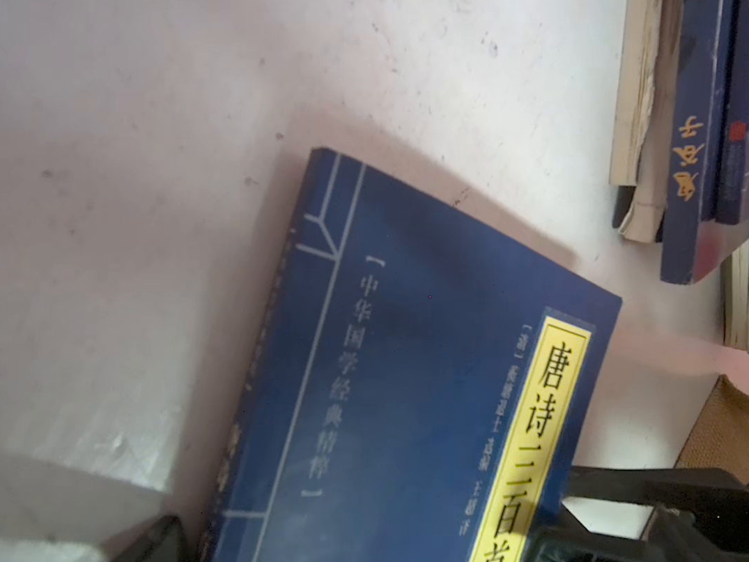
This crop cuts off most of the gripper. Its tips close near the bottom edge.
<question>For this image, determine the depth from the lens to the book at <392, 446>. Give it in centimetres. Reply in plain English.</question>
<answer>About 12.2 cm.</answer>
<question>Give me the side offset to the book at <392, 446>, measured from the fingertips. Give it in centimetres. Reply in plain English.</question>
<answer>Something like 0.5 cm left.</answer>
